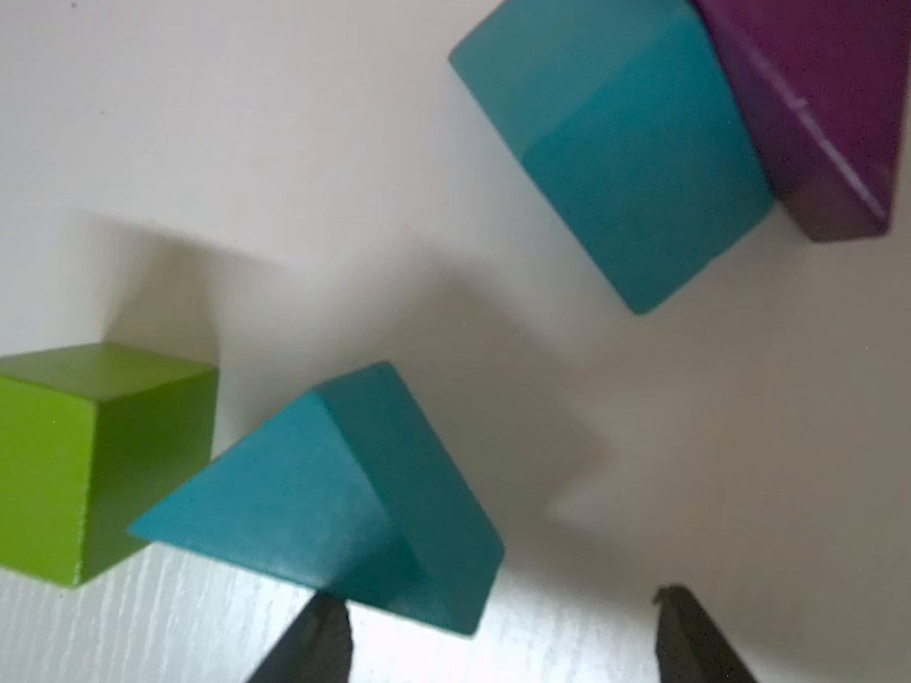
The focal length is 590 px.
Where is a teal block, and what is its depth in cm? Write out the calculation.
Location: (624, 135)
Endpoints: (535, 184), (712, 49)
Apparent size = sqrt((712 - 535)^2 + (184 - 49)^2) = 223 px
True size ≈ 2.9 cm
Distance = focal length * true size / apparent size = 590 * 2.9 / 223 = 7.7 cm
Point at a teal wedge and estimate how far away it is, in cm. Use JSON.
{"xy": [330, 494], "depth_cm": 8.8}
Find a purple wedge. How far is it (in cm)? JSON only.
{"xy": [806, 35], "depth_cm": 7.3}
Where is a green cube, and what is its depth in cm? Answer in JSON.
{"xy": [73, 459], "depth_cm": 9.5}
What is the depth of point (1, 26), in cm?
12.5
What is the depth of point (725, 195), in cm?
9.1
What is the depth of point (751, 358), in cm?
10.5
